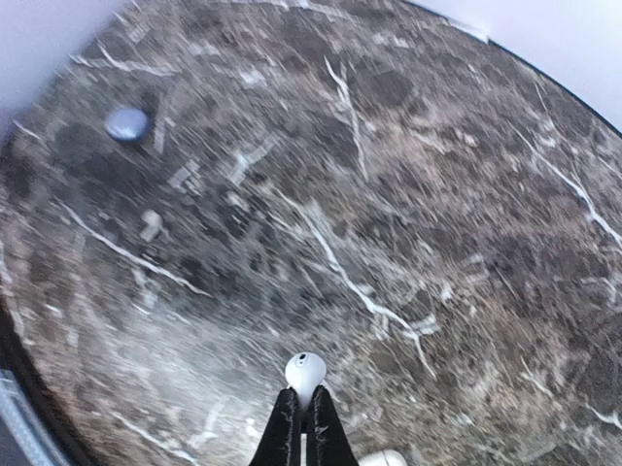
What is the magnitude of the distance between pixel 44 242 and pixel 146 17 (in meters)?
0.47

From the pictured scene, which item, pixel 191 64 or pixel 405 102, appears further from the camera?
pixel 191 64

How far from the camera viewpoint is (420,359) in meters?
0.27

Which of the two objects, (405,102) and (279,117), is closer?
(405,102)

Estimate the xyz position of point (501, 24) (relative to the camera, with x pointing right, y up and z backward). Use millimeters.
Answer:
(279, 292, -342)

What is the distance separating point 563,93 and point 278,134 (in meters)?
0.37

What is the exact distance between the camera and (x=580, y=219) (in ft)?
0.88

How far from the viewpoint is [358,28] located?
1.297 feet

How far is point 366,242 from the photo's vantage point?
309 mm

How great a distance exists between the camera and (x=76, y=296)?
0.36 meters

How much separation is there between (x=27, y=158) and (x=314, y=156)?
1.799ft

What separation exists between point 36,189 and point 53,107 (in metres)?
0.19

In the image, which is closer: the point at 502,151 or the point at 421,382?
the point at 421,382

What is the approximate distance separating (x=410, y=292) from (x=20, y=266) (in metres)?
0.55

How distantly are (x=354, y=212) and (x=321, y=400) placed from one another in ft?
0.82

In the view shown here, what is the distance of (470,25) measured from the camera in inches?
14.70

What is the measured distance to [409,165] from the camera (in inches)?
12.72

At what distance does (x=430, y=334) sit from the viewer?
0.27 metres

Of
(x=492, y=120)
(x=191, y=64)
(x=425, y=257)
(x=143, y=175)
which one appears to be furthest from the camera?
(x=191, y=64)

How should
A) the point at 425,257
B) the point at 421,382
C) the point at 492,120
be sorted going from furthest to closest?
the point at 492,120 > the point at 425,257 > the point at 421,382

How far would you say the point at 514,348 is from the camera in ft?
0.83

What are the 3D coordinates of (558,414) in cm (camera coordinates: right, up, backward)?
(24.6, -17.3, -22.1)

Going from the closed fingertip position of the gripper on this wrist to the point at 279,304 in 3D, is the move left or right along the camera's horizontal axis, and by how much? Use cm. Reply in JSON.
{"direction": "left", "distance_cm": 2.1}

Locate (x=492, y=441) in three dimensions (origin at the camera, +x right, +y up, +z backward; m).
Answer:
(0.174, -0.190, -0.230)

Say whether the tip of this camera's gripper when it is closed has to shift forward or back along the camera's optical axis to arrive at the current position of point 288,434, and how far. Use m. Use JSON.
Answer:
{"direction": "back", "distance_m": 0.025}

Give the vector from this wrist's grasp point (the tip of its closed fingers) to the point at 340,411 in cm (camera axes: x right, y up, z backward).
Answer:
(3.4, -10.6, -17.4)

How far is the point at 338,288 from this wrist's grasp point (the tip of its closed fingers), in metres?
0.21
